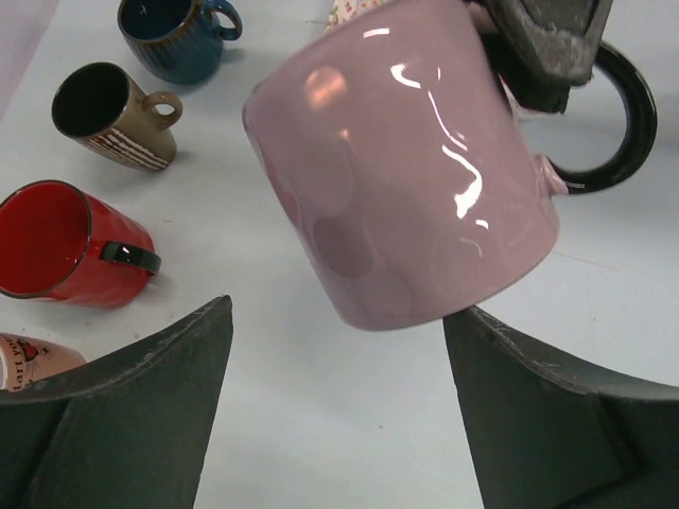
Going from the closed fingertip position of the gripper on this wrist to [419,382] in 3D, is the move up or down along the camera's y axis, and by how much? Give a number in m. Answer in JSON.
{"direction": "down", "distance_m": 0.076}

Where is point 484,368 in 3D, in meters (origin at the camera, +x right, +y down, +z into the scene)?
(0.037, 0.029, 0.107)

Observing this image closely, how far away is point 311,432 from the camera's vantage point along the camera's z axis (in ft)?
1.031

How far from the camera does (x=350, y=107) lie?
0.374 feet

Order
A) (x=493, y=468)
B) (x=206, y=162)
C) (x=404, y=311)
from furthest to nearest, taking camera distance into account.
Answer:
(x=206, y=162) → (x=404, y=311) → (x=493, y=468)

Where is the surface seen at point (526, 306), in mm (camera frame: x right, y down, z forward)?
(138, 37, 310)

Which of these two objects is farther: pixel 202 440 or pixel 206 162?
pixel 206 162

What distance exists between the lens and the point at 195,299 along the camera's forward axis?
14.06 inches

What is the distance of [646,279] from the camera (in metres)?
0.301

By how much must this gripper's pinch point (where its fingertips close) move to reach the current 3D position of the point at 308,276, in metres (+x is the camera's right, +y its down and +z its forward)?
(-0.027, -0.002, 0.196)

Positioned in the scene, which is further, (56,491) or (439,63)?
(439,63)

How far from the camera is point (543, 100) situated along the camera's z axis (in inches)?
5.01

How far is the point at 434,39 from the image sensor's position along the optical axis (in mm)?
112

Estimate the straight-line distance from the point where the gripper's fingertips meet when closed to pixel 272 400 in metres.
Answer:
0.207

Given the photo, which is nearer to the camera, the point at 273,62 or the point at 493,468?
the point at 493,468

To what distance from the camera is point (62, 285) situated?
289mm

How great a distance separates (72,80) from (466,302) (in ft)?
1.188

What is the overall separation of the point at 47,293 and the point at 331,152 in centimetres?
27.1

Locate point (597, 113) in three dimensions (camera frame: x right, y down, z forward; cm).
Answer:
(21.0, -11.8, 33.8)

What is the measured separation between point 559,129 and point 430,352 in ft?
0.696

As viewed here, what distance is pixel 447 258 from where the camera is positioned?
0.119 metres

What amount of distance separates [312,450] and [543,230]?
0.842 ft

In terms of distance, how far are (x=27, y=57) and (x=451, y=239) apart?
551 mm

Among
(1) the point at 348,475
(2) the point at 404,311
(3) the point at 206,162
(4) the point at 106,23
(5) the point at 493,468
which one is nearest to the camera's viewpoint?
(5) the point at 493,468

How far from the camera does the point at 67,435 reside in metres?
0.061

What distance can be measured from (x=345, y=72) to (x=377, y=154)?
0.024 meters

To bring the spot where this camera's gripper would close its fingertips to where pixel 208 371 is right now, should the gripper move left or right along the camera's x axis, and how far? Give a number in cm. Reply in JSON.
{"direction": "left", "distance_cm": 3.8}
